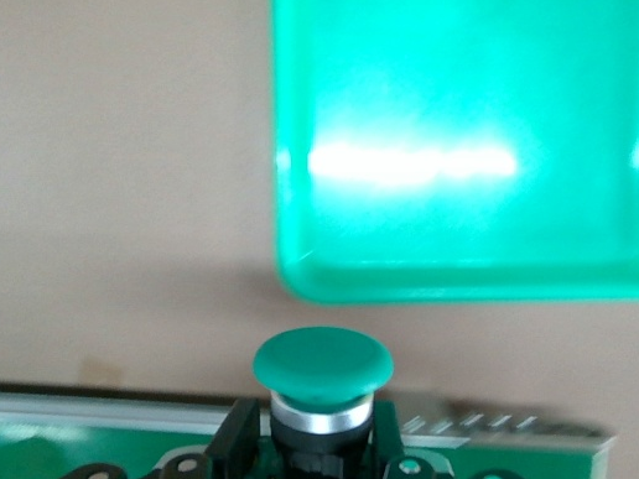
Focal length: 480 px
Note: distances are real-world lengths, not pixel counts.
Operator: I want to know how far point (311, 292) is from point (180, 261). Roughly is fine.
Robot: About 9cm
Operator: Is point (180, 261) less than 10cm away from where the picture was taken?
Robot: Nope
Operator: Estimate the camera's range to the green tray near (488, 129). Roughly is fine.
Robot: About 30cm
Operator: Is point (311, 292) more than 50cm from where the picture was taken?
Robot: Nope
Operator: Point (253, 113) from the green tray near (488, 129), distance? Roughly is fine.
Robot: About 15cm
Operator: How much distance separates the camera from point (253, 113)? Roughly is fine.
Robot: About 31cm
Operator: Where along the depth axis is point (562, 332), counting from the camera? Roughly is fine.
Robot: About 30cm
Operator: What's the as-the-crow-flies distance from point (227, 385) to point (562, 332)? Roughly is fine.
Robot: About 22cm
